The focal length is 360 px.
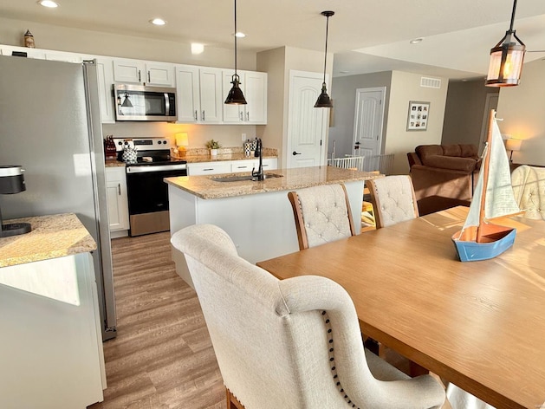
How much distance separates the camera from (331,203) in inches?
84.9

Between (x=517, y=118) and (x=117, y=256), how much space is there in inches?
300

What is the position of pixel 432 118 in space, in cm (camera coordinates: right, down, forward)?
(387, -208, 861)

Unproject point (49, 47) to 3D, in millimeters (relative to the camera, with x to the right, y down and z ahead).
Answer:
(-2569, -1814, 4090)

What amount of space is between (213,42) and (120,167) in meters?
2.16

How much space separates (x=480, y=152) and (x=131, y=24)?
889cm

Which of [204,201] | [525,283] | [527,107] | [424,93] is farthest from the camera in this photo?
[424,93]

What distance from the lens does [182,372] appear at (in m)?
2.06

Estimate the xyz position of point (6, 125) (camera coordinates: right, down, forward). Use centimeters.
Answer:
(-137, -41, 183)

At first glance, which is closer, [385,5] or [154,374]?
[154,374]

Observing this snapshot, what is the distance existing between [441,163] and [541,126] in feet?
10.2

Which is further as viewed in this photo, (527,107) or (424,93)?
(424,93)

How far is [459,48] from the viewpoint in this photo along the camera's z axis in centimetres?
629

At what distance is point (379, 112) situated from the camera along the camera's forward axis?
775cm

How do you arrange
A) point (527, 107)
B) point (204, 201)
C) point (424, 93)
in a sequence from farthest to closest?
point (424, 93) > point (527, 107) > point (204, 201)

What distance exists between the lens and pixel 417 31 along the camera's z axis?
4.08 meters

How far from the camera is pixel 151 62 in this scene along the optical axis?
445cm

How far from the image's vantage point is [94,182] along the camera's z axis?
2.09 meters

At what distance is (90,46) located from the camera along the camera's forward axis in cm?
432

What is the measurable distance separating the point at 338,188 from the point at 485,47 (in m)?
5.88

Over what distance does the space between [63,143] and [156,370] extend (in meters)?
1.40

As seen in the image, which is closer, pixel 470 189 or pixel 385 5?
pixel 385 5

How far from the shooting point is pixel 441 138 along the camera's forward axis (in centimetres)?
977
